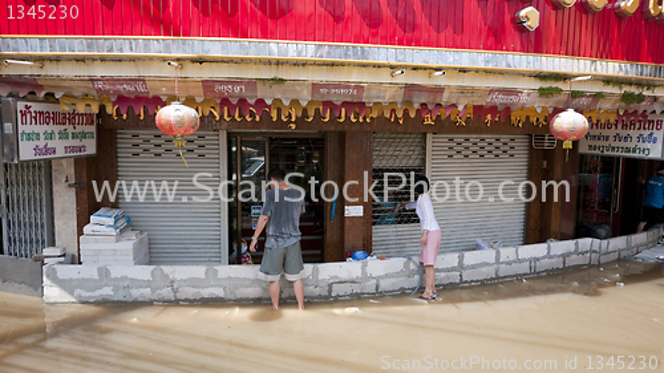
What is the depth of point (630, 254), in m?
8.734
